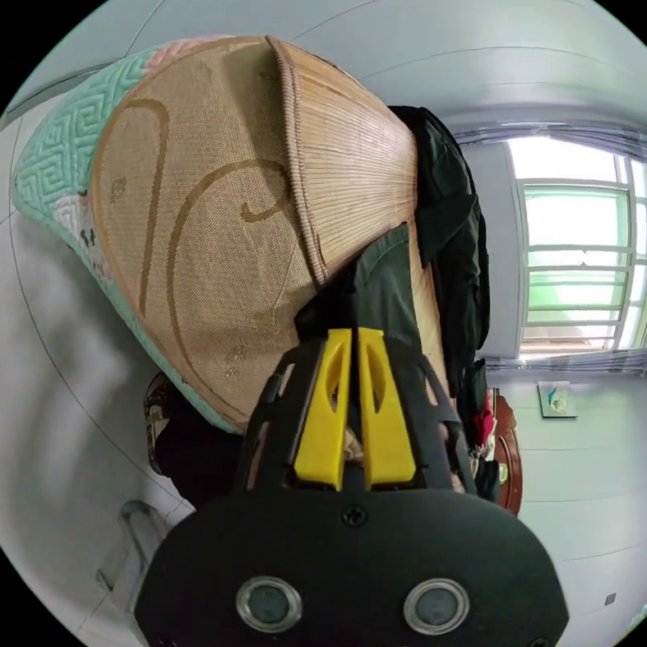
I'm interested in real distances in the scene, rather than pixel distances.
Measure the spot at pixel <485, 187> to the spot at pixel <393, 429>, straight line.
2.349 metres
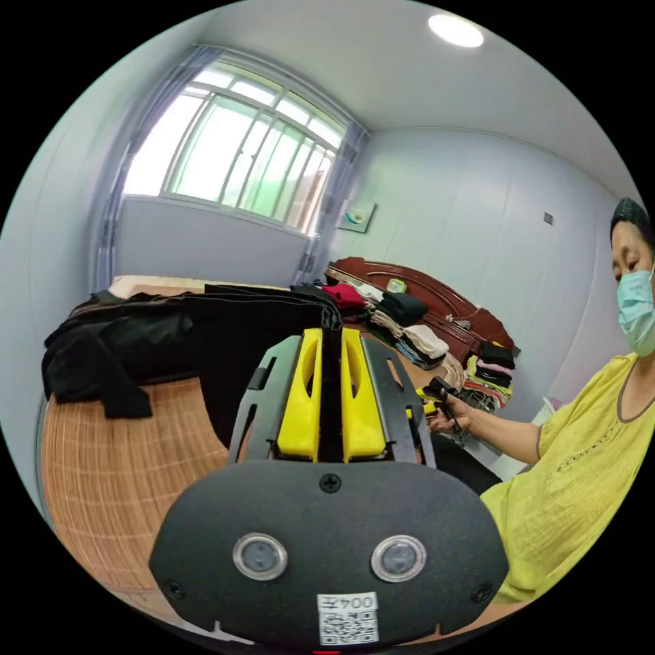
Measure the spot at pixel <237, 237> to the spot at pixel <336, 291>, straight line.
1.375 metres
